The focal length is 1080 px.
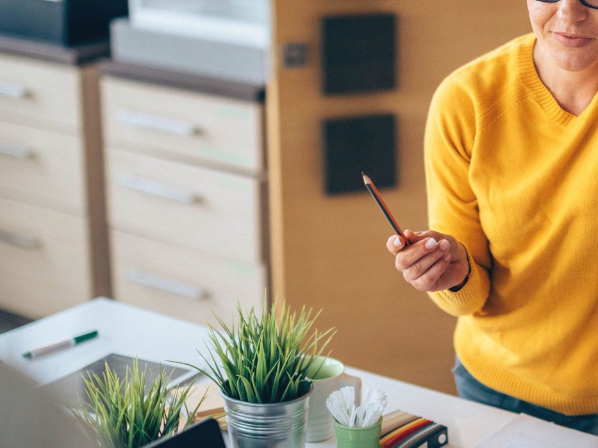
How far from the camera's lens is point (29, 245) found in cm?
326

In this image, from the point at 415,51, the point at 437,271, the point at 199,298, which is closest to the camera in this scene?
the point at 437,271

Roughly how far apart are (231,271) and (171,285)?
0.71 ft

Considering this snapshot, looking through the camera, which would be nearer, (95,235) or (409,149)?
(409,149)

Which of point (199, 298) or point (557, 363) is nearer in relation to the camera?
point (557, 363)

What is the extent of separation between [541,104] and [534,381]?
0.39 metres

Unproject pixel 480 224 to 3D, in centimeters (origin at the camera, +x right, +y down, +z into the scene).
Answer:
(25, 0, 150)

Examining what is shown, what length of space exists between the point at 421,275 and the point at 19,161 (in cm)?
210

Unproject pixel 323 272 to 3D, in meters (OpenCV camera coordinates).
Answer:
(0.06, 0.11, 2.53)

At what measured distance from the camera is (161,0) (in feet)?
9.72

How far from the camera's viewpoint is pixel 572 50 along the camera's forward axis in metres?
1.36

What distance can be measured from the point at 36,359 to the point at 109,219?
1465 mm

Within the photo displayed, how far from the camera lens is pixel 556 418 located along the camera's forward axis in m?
1.51

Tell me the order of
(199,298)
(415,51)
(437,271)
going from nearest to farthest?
(437,271) → (415,51) → (199,298)

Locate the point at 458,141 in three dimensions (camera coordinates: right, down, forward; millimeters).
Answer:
(216, -112, 1451)

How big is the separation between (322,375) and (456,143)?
362 mm

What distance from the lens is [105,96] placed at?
2935mm

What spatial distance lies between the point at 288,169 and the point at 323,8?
372 mm

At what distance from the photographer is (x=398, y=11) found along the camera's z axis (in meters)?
2.40

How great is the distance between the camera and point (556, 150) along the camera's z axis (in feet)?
4.66

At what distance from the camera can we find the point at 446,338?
104 inches

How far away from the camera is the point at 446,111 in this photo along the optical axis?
1.45m

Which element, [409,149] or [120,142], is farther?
[120,142]
